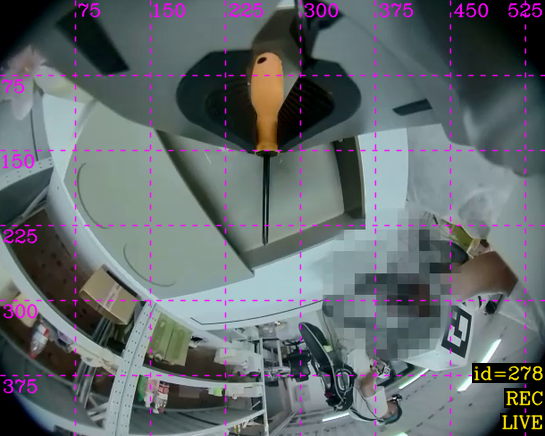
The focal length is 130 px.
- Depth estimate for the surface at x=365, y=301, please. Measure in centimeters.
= 11.8
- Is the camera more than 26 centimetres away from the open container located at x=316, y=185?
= no
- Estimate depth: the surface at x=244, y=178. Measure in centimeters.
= 13.7
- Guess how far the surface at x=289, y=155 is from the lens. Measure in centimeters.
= 13.2
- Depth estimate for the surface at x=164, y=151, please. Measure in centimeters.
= 7.6
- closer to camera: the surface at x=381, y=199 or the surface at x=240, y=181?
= surface at x=240, y=181
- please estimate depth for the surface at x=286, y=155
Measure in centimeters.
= 13.1
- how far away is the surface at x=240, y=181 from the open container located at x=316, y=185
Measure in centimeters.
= 8.5
